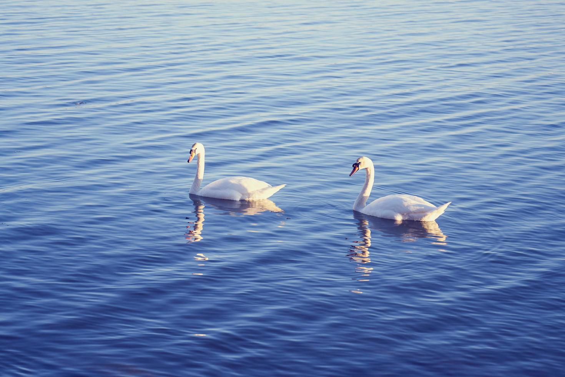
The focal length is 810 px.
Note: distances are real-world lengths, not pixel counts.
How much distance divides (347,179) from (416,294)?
828cm

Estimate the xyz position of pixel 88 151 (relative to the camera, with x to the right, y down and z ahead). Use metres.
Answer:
(-5.92, -1.13, 24.77)

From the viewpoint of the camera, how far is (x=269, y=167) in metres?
24.0

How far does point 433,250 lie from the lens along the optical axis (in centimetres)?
1792

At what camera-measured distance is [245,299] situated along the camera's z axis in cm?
1512

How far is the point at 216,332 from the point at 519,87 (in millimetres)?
24852

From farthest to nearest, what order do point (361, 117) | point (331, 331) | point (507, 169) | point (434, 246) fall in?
point (361, 117) → point (507, 169) → point (434, 246) → point (331, 331)

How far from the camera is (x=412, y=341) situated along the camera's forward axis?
13.8 metres

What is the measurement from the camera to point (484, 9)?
186 feet

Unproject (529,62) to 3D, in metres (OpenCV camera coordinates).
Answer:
(12.07, -6.17, 39.72)

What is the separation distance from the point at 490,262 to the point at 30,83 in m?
22.2

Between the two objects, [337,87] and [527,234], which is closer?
[527,234]

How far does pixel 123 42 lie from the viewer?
41.7 metres

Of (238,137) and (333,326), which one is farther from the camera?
(238,137)

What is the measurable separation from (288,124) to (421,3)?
34.0 m

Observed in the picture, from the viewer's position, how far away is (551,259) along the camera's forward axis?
17.5 metres

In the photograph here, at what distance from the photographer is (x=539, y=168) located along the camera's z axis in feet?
80.3

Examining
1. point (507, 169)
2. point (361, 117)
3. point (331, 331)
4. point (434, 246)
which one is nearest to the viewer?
point (331, 331)

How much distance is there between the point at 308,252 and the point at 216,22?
32726mm

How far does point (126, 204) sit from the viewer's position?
67.4 ft

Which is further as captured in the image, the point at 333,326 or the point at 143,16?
the point at 143,16

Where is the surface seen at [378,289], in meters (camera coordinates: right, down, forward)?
(1.87, 1.97, 15.79)

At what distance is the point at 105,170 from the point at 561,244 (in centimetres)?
1246
